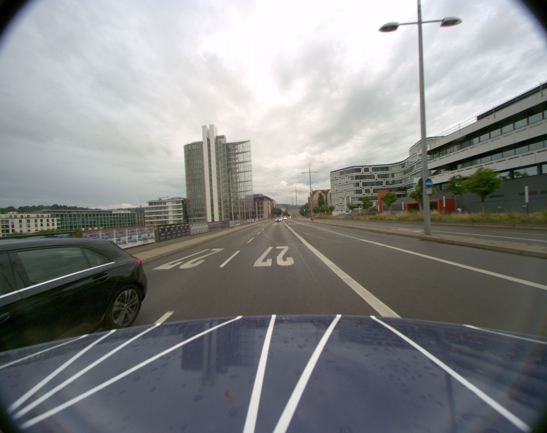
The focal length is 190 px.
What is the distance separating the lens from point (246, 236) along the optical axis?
58.3 ft

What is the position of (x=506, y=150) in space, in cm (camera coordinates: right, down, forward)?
(4202, -1234, 3478)

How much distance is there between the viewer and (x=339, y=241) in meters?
13.7

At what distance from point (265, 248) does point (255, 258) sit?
7.56ft

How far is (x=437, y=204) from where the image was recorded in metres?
49.6

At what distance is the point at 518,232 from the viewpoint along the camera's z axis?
51.0 feet

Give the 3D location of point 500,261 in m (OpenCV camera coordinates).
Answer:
(8.00, 1.53, 6.80)

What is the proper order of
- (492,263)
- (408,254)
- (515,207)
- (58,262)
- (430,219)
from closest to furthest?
(58,262) → (492,263) → (408,254) → (430,219) → (515,207)

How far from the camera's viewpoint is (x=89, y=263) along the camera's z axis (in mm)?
2556

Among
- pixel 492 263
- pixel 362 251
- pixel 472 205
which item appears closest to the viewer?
pixel 492 263

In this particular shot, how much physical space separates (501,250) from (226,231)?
20738 millimetres

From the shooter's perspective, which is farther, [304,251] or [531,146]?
[531,146]

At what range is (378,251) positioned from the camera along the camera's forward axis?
30.4 feet

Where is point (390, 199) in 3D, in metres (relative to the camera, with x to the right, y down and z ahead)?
(23.37, -3.79, 38.60)

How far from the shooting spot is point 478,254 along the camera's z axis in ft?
25.4

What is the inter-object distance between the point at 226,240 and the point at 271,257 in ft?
23.5

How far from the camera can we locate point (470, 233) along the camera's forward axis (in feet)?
52.8

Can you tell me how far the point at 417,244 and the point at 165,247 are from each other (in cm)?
1449

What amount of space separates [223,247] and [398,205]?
70.9 meters

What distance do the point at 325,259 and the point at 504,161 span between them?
46532mm

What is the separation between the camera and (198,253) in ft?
32.3

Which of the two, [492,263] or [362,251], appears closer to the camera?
[492,263]
